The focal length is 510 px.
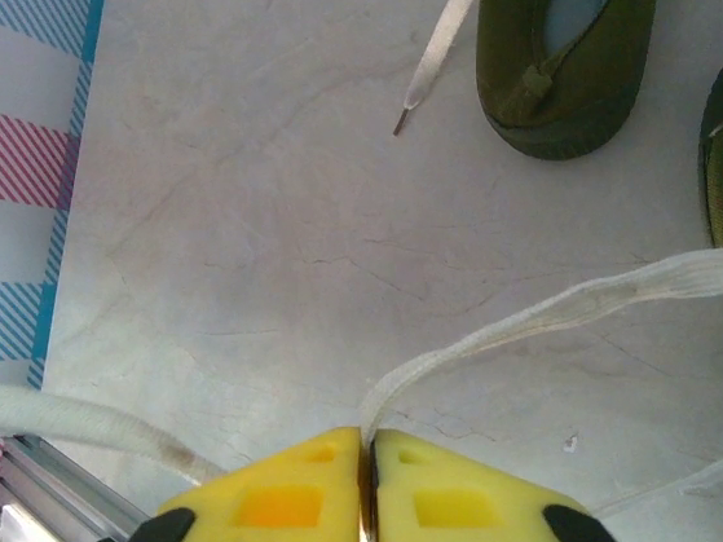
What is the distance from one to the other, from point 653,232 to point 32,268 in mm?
601

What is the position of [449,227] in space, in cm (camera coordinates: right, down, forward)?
(5.0, -2.5, 28.7)

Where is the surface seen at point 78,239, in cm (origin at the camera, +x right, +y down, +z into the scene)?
(-28.9, -3.2, 51.3)

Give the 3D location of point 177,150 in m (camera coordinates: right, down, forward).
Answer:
(-0.157, -0.103, 0.432)

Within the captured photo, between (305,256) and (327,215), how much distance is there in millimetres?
32

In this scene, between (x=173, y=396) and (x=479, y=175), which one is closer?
(x=479, y=175)

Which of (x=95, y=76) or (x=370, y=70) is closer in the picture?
(x=370, y=70)

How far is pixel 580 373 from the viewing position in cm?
24.3

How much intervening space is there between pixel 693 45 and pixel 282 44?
0.263 metres

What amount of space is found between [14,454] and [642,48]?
67.2 cm

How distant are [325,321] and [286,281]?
1.71 inches

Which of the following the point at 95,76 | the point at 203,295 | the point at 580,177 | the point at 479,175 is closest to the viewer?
the point at 580,177

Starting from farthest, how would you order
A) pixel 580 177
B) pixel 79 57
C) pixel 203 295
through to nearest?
1. pixel 79 57
2. pixel 203 295
3. pixel 580 177

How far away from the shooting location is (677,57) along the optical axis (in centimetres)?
22.9

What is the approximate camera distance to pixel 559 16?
9.24 inches

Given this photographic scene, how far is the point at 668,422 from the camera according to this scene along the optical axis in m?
0.221

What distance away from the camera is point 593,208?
24.5 centimetres

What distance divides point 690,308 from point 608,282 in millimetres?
34

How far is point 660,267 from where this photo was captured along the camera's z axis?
223 millimetres

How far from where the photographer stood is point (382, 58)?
1.052 ft

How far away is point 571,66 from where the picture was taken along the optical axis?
201 millimetres

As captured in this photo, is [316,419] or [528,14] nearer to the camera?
[528,14]

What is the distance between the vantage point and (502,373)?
26.3 centimetres
